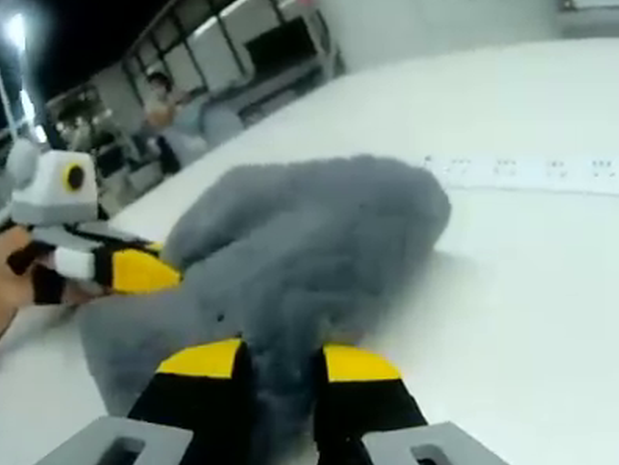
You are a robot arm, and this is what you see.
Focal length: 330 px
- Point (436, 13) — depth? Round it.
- 188 centimeters
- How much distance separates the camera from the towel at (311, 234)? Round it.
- 13 centimeters
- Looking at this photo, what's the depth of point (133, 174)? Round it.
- 352 centimeters
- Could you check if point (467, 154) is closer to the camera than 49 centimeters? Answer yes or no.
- yes
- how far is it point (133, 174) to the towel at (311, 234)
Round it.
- 403 centimeters
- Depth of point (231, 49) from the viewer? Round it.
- 381 centimeters
